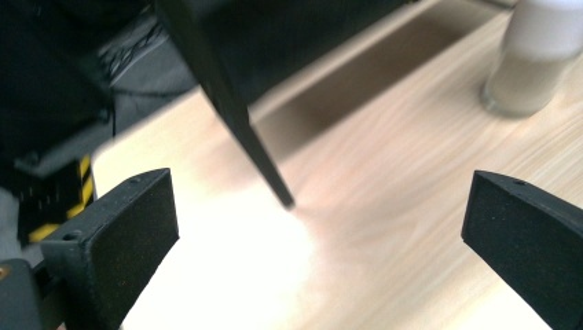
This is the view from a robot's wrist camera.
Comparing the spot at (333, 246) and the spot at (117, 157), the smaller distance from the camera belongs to the spot at (333, 246).
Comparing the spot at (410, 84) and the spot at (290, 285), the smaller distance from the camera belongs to the spot at (290, 285).
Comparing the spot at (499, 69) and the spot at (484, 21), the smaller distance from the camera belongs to the spot at (499, 69).
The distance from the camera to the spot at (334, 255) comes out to 32 centimeters.
